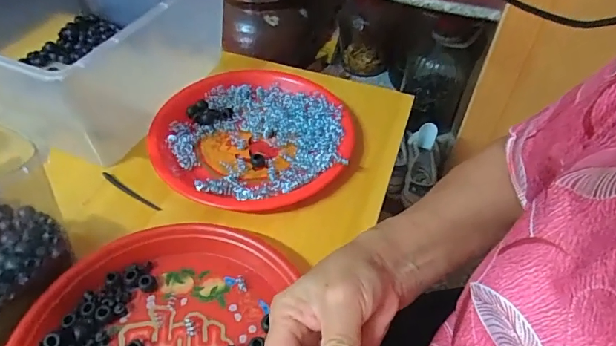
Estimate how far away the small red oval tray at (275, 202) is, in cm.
50.1
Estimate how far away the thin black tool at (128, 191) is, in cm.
45.6
